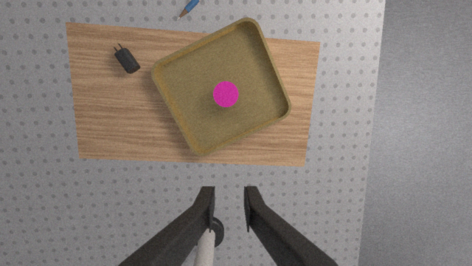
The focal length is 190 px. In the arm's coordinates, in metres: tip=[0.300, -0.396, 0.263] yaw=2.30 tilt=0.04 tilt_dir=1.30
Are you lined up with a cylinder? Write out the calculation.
Cylinder: at (226, 94)
Going straight down, the gripper lands at: (227, 126)
Gap right in the picture ≈ -0.004 m
Gap up in the picture ≈ 0.078 m
Picture right, in the arm's axes = (cos(yaw), sin(yaw)) = (cos(2.30), sin(2.30)) = (-0.666, 0.746)
Picture up, in the arm's axes = (-sin(yaw), cos(yaw)) = (-0.746, -0.666)
Move = gap right × picture right + gap up × picture up = -0.004 × (-0.666, 0.746) + 0.078 × (-0.746, -0.666) = (-0.056, -0.055) m
New position = tip + move = (0.300, -0.396) + (-0.056, -0.055) = (0.244, -0.451) m
Distance to move = √((-0.056)² + (-0.055)²) = 0.078 m
Lined up (within 0.02 m)? 0.078 ≥ 0.02, so no
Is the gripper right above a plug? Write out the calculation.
Plug: at (127, 60)
Going straight down, the gripper lands at: (227, 126)
Gap right in the picture ≈ -0.217 m
Gap up in the picture ≈ 0.147 m
Picture right, in the arm's axes = (cos(yaw), sin(yaw)) = (cos(2.30), sin(2.30)) = (-0.666, 0.746)
Picture up, in the arm's axes = (-sin(yaw), cos(yaw)) = (-0.746, -0.666)
Move = gap right × picture right + gap up × picture up = -0.217 × (-0.666, 0.746) + 0.147 × (-0.746, -0.666) = (0.035, -0.260) m
New position = tip + move = (0.300, -0.396) + (0.035, -0.260) = (0.335, -0.656) m
Distance to move = √(0.035² + (-0.260)²) = 0.262 m
Lined up (within 0.02 m)? 0.262 ≥ 0.02, so no
